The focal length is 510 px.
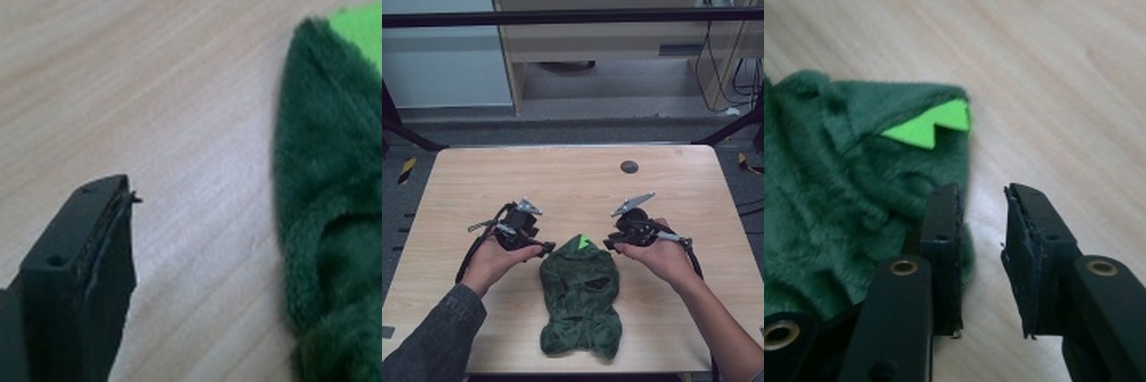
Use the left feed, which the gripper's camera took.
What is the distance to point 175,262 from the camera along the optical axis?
15.6 cm

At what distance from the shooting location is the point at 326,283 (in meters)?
0.147

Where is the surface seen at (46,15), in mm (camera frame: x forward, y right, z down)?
(183, -52, -63)

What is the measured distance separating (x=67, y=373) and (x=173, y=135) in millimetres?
107

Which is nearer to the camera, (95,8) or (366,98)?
(366,98)

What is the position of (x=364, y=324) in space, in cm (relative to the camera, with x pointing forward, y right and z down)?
(13.4, 4.6, 3.5)

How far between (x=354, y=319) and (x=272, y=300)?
0.027 metres

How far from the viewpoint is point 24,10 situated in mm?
183

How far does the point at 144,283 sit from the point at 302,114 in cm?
7.4

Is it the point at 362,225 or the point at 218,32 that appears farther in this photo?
the point at 218,32

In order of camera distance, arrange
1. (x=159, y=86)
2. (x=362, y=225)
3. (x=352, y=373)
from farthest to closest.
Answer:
(x=159, y=86)
(x=362, y=225)
(x=352, y=373)

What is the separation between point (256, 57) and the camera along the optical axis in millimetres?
181

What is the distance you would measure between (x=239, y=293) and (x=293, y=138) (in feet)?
0.172

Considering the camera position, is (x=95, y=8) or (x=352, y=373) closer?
(x=352, y=373)

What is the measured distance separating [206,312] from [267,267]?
2.3cm

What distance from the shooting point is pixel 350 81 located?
0.519ft

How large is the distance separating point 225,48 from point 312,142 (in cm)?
4.8

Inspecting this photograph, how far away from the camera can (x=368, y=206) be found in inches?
6.02

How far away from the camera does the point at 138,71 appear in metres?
0.177

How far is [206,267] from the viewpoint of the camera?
15.6cm

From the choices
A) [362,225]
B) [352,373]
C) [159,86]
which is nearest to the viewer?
[352,373]

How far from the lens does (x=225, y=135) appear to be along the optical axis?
0.560ft

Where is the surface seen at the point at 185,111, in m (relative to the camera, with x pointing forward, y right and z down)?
(0.173, -0.002, -0.027)
